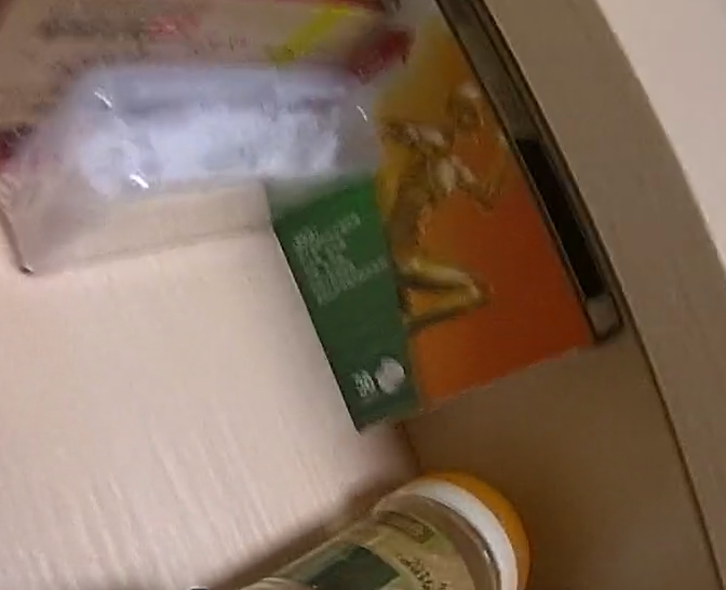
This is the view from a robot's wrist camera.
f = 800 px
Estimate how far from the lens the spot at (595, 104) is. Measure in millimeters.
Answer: 163 mm
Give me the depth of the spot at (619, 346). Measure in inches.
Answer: 7.1 in
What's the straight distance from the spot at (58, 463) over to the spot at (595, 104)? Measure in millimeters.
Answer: 135 mm
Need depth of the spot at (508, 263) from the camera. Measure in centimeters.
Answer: 18.5 cm
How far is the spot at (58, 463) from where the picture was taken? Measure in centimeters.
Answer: 15.3 cm
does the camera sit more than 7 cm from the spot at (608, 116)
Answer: yes
